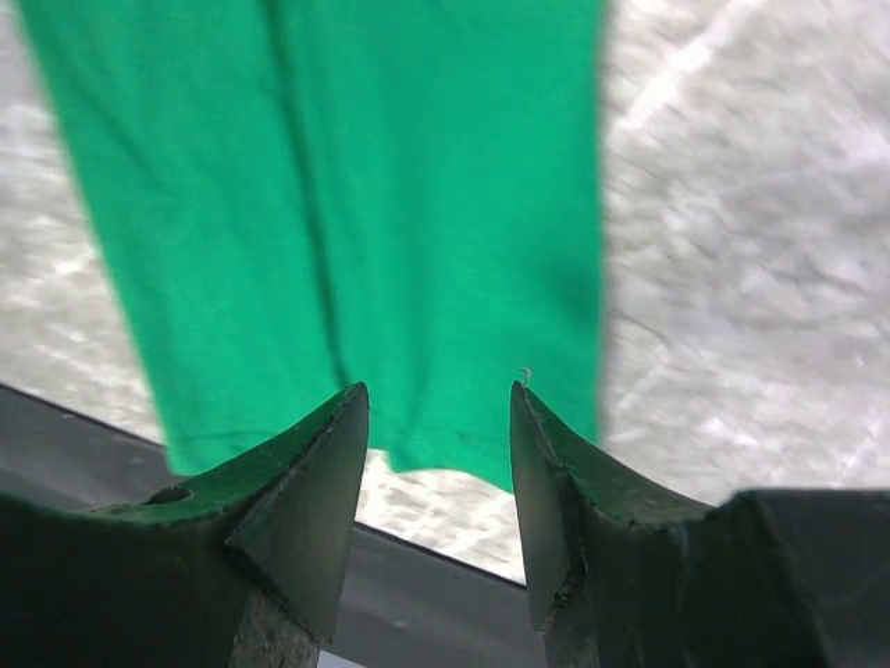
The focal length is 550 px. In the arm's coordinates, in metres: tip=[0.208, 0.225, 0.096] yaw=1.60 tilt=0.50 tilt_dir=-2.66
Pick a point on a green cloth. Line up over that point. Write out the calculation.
Green cloth: at (341, 191)
Spot straight below the gripper: (494, 292)
Error right in the picture ≈ -0.062 m
Error up in the picture ≈ 0.040 m
Picture right, in the arm's axes = (cos(yaw), sin(yaw)) = (cos(1.60), sin(1.60)) = (-0.029, 1.000)
Picture up, in the arm's axes = (-sin(yaw), cos(yaw)) = (-1.000, -0.029)
Move = error right × picture right + error up × picture up = -0.062 × (-0.029, 1.000) + 0.040 × (-1.000, -0.029) = (-0.038, -0.063) m
New position = tip + move = (0.208, 0.225) + (-0.038, -0.063) = (0.170, 0.162) m
Length of the move = √((-0.038)² + (-0.063)²) = 0.074 m
Lined up before moving (within 0.02 m)? 0.074 ≥ 0.02, so no
